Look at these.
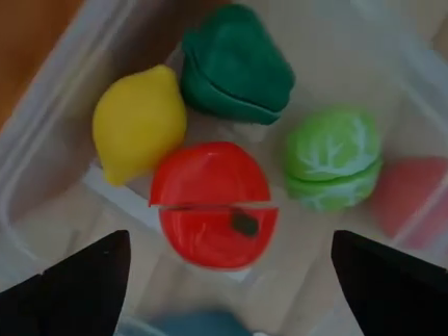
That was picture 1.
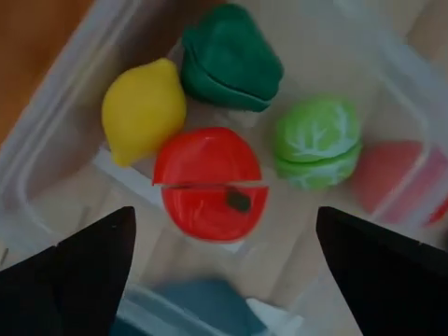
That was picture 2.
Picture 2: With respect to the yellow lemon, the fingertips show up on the right side of the frame.
